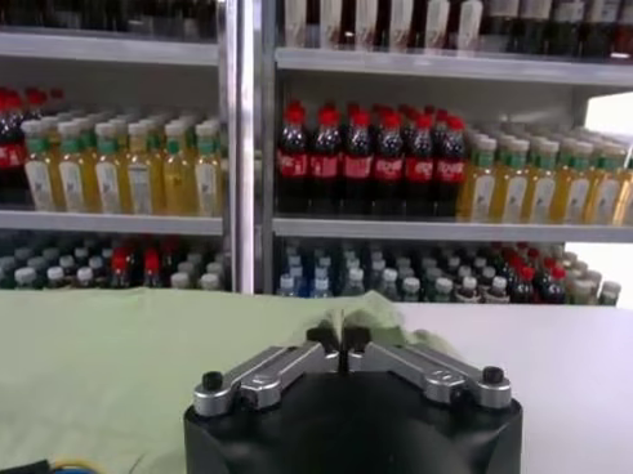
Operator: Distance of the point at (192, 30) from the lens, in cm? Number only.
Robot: 89.9
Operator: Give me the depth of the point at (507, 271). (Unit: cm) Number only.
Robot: 107.2
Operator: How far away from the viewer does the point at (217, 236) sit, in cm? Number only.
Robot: 119.2
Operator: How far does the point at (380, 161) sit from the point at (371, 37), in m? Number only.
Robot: 0.259
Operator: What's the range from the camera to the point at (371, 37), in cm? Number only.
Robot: 90.2
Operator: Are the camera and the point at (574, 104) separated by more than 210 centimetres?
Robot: no
